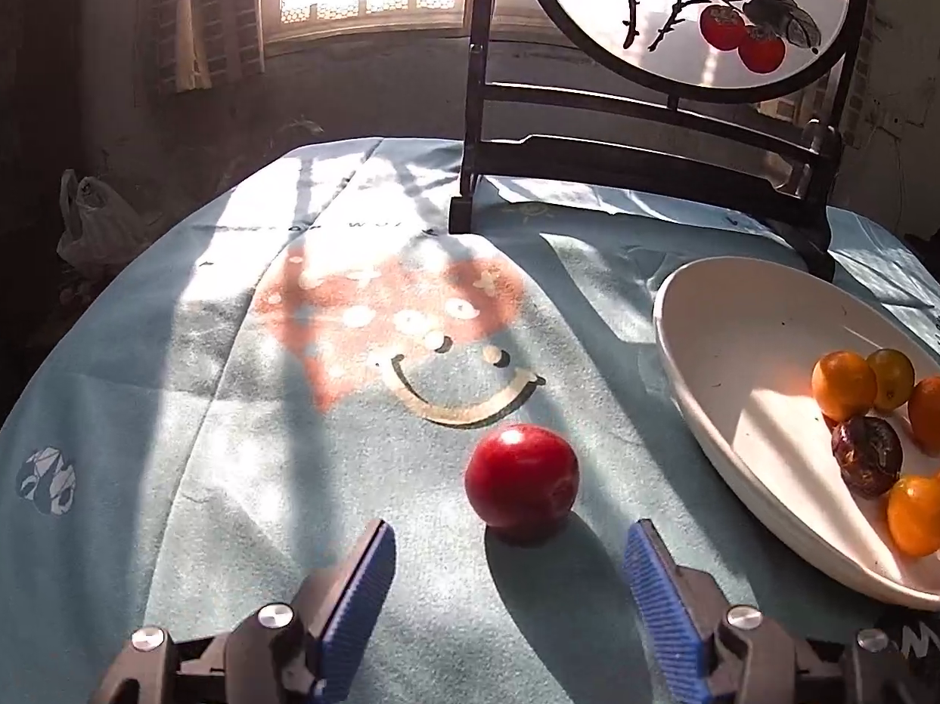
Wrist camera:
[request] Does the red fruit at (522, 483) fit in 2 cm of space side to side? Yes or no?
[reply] No.
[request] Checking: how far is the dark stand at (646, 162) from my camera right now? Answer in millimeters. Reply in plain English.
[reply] Measured from the camera, the dark stand at (646, 162) is 365 mm away.
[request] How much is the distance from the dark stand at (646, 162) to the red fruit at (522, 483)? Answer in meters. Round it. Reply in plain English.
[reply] The distance of the dark stand at (646, 162) from the red fruit at (522, 483) is about 0.35 m.
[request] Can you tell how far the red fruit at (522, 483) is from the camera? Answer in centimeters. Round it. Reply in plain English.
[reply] Relative to the camera, the red fruit at (522, 483) sits at a depth of 15 cm.
